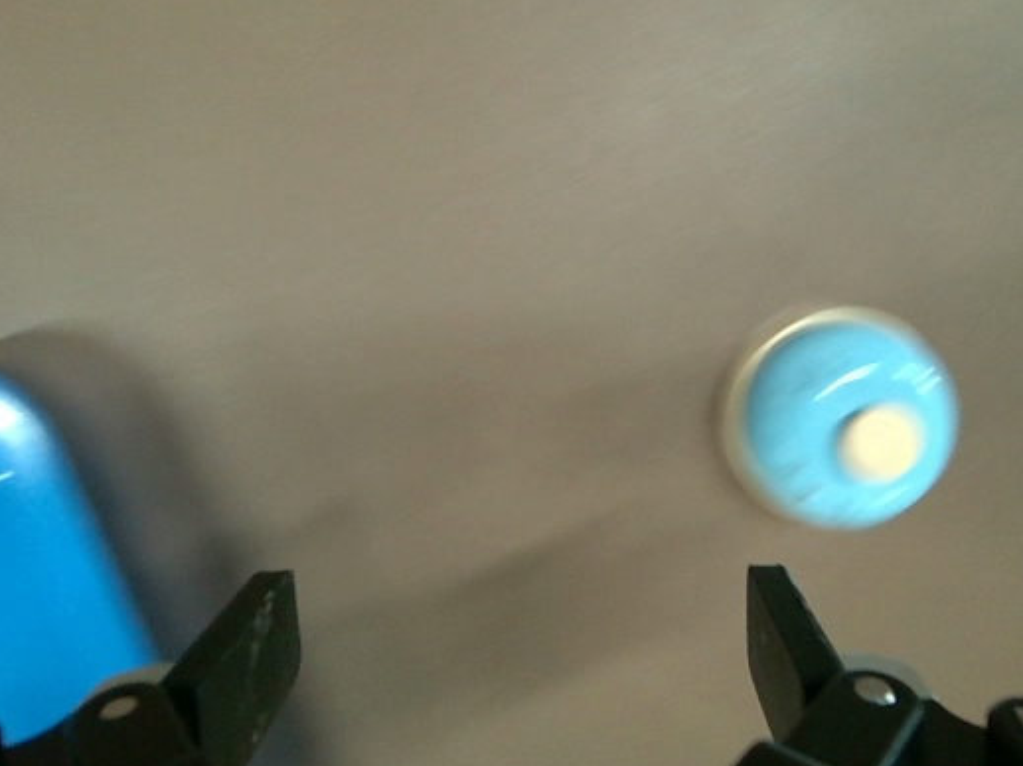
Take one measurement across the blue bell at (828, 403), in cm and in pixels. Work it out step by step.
True size ≈ 5.9 cm
Endpoints: (779, 334), (904, 509)
Size in pixels = √((904 - 779)² + (509 - 334)²) = 215 px
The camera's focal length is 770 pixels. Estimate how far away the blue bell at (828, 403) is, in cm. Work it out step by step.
Depth = focal length × true size / size in pixels = 770 × 5.9 / 215 = 21.1 cm
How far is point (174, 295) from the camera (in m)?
0.229
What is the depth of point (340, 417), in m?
0.234
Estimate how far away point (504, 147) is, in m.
0.230
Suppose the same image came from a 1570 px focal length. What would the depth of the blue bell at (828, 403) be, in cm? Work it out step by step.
Depth = focal length × true size / size in pixels = 1570 × 5.9 / 215 = 43.1 cm
